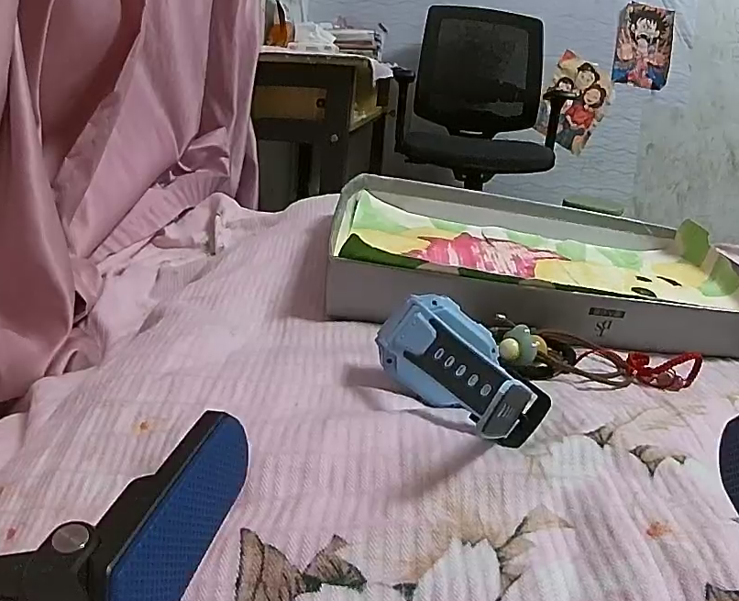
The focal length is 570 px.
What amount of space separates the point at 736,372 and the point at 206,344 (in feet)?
1.01

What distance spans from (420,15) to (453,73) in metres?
0.35

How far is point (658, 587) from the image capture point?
0.13 m

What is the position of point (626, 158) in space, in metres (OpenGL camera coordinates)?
(1.064, 0.593, -2.133)

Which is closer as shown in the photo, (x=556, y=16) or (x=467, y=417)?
(x=467, y=417)

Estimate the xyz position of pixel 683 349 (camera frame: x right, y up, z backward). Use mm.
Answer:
(197, -34, -318)

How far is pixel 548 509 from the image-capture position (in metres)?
0.16

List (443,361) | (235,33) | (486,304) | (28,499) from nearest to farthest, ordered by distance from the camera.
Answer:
(28,499)
(443,361)
(486,304)
(235,33)

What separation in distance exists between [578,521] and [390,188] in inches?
16.38

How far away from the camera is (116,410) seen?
0.21m

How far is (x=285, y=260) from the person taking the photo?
1.336 ft

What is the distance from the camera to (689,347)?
12.50 inches

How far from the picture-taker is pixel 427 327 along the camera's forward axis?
222 mm

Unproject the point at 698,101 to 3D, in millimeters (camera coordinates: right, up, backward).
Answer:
(1376, 847, -1999)

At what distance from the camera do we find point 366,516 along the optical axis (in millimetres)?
162

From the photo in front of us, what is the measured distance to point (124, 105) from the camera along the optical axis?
73.6cm

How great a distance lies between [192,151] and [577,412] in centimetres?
91.2

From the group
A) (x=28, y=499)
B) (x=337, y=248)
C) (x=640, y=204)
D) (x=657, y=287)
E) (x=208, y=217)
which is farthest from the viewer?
(x=640, y=204)

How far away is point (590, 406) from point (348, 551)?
0.410ft

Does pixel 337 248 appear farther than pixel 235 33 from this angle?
No

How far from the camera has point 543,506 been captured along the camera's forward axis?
16.5 cm

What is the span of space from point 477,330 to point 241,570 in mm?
147
